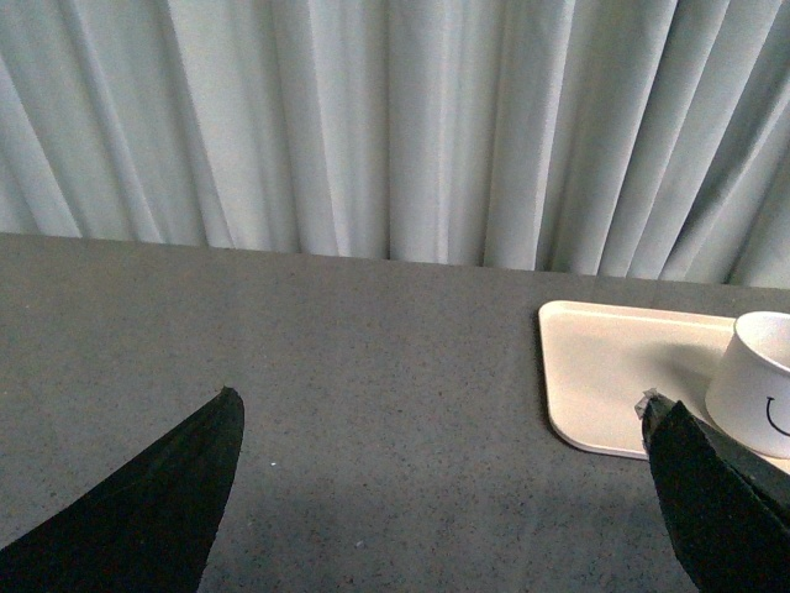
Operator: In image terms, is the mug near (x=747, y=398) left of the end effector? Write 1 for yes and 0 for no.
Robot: 0
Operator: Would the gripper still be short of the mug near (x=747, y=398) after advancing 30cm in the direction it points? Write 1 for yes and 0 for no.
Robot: 0
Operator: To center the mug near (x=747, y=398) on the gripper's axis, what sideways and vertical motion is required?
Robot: 25.2cm right; 17.1cm down
